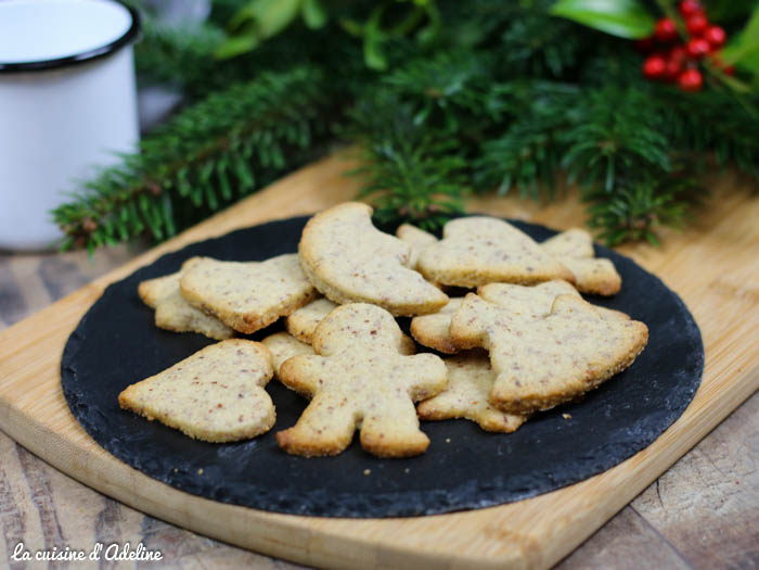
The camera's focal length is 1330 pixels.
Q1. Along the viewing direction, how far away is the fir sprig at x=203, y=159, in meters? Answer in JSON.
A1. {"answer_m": 0.671}

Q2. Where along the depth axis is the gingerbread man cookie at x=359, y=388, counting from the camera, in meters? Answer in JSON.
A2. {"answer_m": 0.498}

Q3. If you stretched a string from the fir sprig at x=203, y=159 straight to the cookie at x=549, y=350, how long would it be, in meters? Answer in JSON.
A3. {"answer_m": 0.241}

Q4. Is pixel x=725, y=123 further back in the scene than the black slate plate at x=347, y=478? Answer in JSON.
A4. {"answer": true}

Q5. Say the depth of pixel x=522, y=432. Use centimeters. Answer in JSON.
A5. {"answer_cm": 49.6}

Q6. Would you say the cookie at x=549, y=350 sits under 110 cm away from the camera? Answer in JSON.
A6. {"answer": true}

